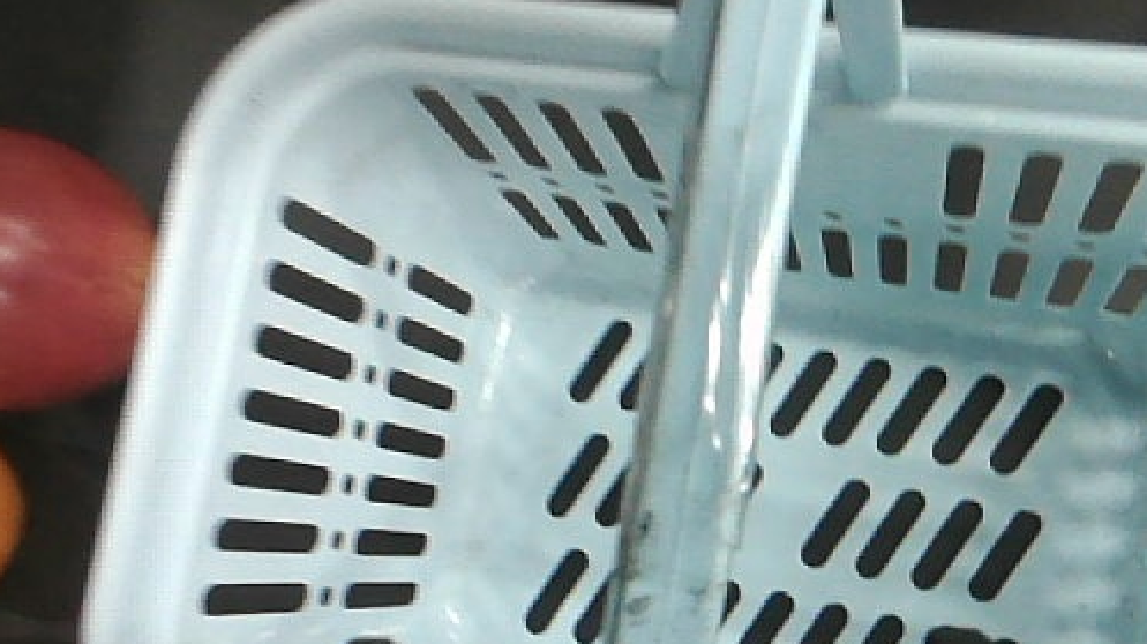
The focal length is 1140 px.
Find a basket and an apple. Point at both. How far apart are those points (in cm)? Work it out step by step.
Basket: pixel (1076, 393), depth ~ 34.6 cm
Apple: pixel (51, 234), depth ~ 36.3 cm
Gap across the image ~ 32.2 cm
Depth gap = 36.3 - 34.6 = 1.7 cm
Straight-line distance = sqrt(gap across the image**2 + depth gap**2) = sqrt(32.2**2 + 1.7**2) = 32.2 cm
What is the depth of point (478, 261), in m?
0.363
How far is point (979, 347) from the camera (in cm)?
35.4
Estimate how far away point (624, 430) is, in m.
0.383
